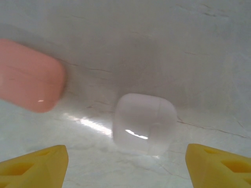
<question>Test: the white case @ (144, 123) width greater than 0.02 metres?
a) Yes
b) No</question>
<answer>a) Yes</answer>
